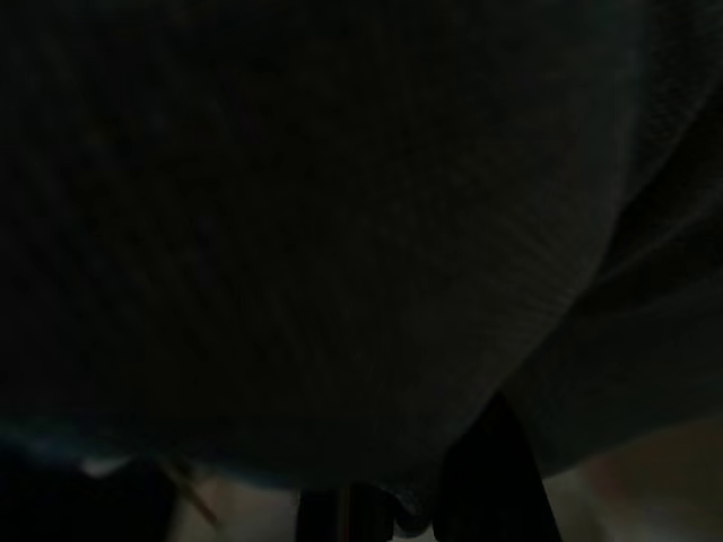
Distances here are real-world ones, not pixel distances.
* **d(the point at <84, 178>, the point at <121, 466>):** 6.9cm
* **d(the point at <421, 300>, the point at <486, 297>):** 1.5cm
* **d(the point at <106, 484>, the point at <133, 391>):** 5.4cm
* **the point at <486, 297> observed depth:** 8.3cm
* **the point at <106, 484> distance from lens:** 9.8cm
